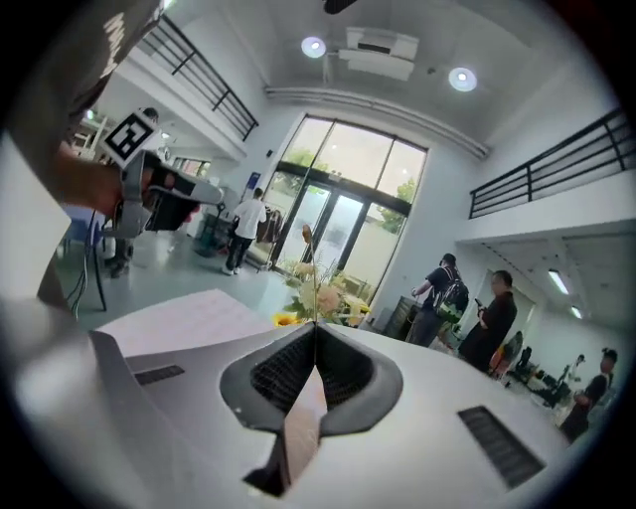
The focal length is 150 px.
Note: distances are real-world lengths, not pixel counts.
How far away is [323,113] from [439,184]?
3381 millimetres

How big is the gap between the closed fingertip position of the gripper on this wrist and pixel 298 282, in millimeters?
302

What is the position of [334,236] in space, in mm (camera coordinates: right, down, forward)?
(349, -335, 3294)

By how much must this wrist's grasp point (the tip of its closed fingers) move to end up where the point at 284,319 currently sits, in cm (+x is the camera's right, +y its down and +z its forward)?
(-9.9, 16.2, 33.3)

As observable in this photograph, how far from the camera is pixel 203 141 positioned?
2.678 metres

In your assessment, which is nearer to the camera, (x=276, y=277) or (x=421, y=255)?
(x=421, y=255)

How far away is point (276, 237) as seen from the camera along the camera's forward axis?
332.9 centimetres

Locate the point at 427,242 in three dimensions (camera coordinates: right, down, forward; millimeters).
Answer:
(2223, -186, 2659)

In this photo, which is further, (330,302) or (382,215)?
(382,215)

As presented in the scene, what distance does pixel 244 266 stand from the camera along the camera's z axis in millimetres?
3020

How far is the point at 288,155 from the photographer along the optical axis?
3.492 metres

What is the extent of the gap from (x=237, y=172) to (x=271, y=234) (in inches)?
81.30

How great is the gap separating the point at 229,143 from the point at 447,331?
6.474m

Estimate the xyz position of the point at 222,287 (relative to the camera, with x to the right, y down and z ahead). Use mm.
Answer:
(-1425, 541, 1959)

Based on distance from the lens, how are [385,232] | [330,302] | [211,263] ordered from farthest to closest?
[385,232] > [211,263] > [330,302]

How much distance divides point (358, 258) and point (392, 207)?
1.357 metres

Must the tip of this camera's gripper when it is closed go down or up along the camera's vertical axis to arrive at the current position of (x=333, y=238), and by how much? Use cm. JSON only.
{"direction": "up", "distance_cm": 34.4}

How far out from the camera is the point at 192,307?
0.437 metres

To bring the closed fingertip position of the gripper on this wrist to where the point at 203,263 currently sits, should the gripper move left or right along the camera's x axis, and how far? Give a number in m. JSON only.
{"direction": "left", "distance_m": 2.040}

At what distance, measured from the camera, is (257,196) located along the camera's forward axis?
253.8 centimetres

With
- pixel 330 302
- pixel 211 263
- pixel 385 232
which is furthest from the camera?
pixel 385 232

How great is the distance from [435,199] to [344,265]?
8.118ft

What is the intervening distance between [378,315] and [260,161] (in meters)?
4.462

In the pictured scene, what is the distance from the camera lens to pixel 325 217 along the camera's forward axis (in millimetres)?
3325

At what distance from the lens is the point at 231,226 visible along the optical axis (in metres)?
3.142

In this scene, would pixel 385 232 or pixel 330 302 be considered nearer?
pixel 330 302

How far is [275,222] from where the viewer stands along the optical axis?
316.8 cm
